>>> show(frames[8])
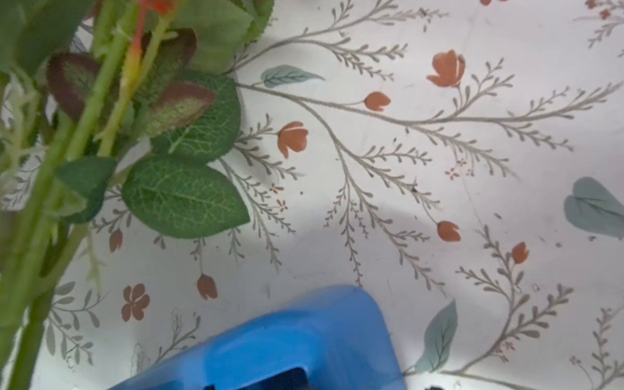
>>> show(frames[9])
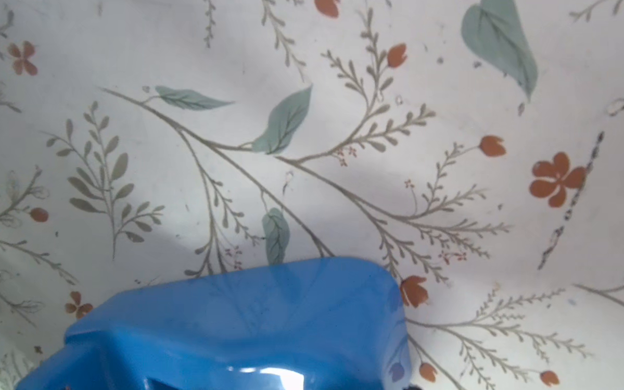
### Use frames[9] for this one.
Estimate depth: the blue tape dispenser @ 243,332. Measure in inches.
4.1 inches, roughly.

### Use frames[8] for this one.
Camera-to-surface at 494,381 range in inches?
That's 4.6 inches.

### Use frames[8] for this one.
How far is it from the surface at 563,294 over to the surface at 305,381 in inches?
Somewhere around 3.8 inches.

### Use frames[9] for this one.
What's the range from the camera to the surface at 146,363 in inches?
Around 4.6 inches.

